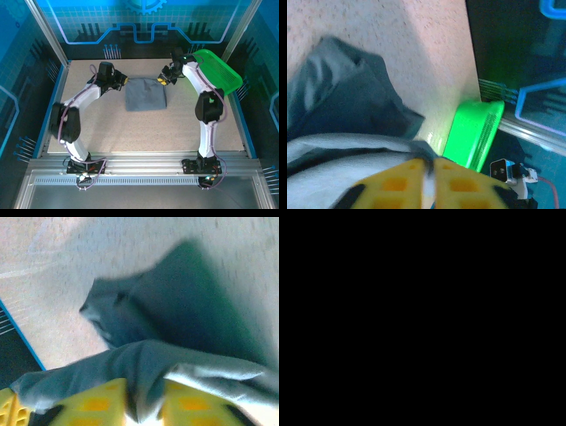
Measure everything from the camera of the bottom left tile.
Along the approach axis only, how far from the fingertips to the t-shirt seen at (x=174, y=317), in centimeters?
Roughly 12.4 centimeters
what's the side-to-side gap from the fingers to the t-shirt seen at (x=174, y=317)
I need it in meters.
Right 0.040 meters
